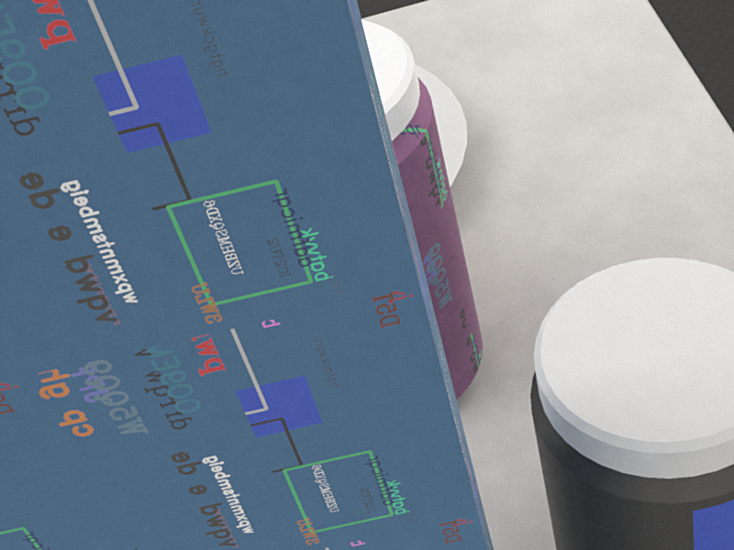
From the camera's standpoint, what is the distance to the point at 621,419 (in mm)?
307

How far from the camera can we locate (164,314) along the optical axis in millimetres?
206

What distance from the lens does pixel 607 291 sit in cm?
33.8

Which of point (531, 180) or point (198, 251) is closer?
point (198, 251)

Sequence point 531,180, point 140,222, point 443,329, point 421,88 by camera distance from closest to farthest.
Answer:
point 140,222
point 421,88
point 443,329
point 531,180

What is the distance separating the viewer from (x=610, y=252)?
511 millimetres

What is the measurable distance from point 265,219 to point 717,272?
0.182 metres

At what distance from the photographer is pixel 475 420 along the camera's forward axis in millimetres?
464

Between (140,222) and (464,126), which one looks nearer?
(140,222)

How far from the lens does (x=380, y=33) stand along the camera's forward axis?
1.307ft

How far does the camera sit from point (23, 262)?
194mm

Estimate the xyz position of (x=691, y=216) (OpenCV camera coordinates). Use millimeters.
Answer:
(140, -25, 516)

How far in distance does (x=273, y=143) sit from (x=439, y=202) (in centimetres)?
22.9

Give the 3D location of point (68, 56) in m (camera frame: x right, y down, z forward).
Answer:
(-0.042, -0.031, 0.168)

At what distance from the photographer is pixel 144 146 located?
7.11 inches

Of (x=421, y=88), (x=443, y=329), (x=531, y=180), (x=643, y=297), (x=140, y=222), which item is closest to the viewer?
(x=140, y=222)

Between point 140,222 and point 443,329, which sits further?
point 443,329

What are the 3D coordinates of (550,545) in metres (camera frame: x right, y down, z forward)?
(0.064, 0.095, 0.419)

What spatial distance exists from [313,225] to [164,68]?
38 millimetres

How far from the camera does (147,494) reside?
0.788 feet

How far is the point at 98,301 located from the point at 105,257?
10 mm

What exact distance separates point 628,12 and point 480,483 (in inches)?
11.82

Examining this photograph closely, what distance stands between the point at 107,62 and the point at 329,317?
0.208 feet
